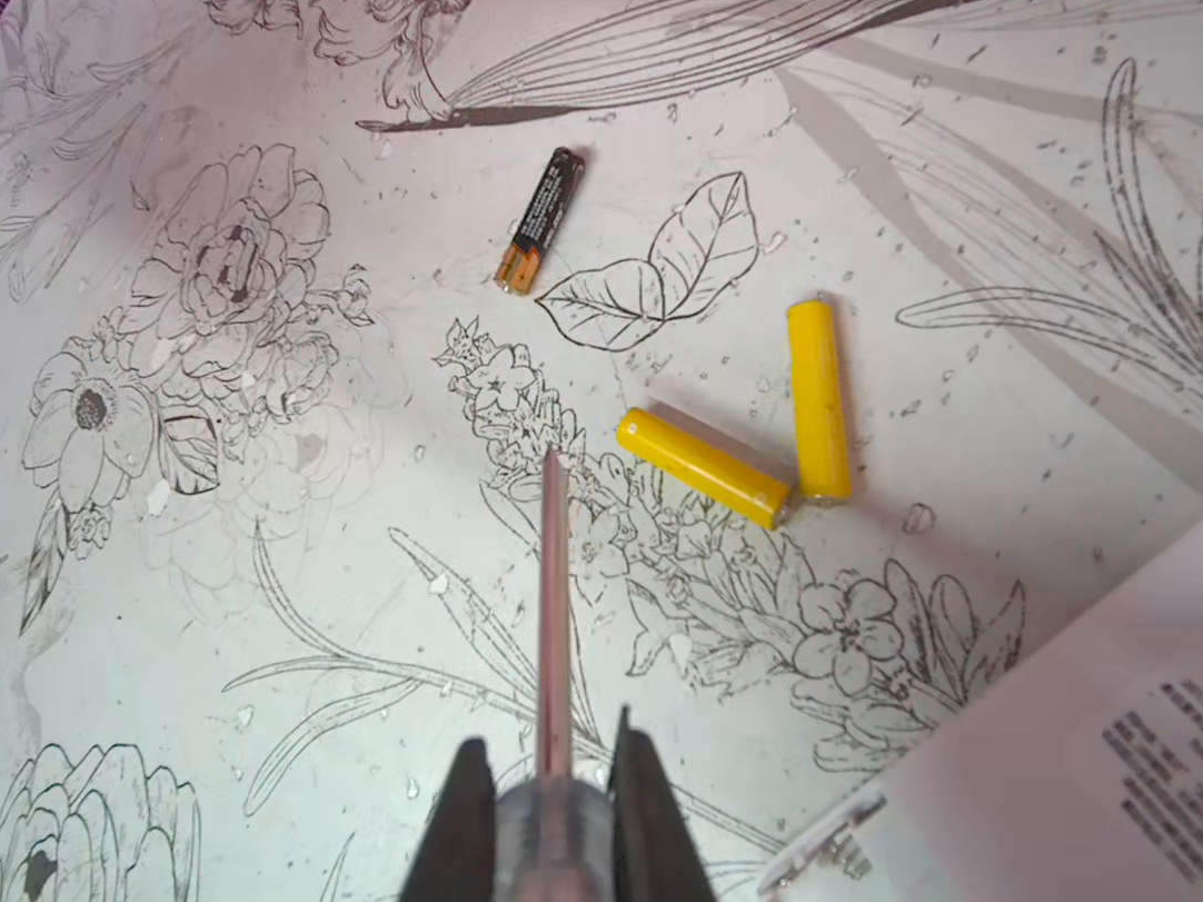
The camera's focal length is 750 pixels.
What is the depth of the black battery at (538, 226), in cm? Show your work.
Real size: about 4.3 cm
Endpoints: (508, 290), (574, 151)
Size in the image = sqrt((574 - 508)^2 + (290 - 151)^2) = 154 px
Depth = focal length * real size / size in the image = 750 * 4.3 / 154 = 20.9 cm
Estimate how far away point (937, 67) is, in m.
0.187
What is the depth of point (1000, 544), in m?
0.149
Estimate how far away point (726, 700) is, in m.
0.163
